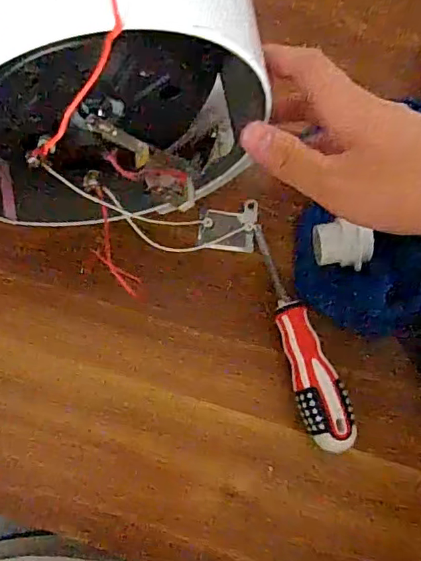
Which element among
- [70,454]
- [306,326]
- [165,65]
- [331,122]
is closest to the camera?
[331,122]

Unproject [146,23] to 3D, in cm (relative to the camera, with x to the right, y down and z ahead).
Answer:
(-3.0, -10.3, 21.5)

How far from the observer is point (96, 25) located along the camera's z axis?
21.2cm

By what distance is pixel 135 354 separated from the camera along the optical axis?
448mm

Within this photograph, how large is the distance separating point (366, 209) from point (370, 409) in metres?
0.190

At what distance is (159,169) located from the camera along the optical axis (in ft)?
1.143

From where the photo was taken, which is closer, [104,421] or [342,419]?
[342,419]

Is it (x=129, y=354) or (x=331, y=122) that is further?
(x=129, y=354)

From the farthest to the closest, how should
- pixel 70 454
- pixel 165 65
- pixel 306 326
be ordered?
pixel 70 454
pixel 306 326
pixel 165 65

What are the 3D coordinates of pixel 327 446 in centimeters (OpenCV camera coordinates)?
(8.4, 12.8, 36.5)

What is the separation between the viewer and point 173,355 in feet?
1.487

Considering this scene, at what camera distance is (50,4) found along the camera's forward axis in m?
0.211

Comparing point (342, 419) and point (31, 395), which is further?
point (31, 395)

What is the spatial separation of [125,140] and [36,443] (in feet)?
0.919

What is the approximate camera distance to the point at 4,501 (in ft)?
1.301

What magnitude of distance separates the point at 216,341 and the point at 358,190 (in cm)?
20.6

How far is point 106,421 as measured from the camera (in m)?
0.439

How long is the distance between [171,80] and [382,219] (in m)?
0.160

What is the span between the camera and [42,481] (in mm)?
413

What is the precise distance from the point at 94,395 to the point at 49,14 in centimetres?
32.2

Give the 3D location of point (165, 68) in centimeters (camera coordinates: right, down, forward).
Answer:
(-3.4, -13.1, 33.1)

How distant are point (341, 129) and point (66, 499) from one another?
37.5 cm

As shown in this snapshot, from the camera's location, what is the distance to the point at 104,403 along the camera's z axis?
1.451 feet
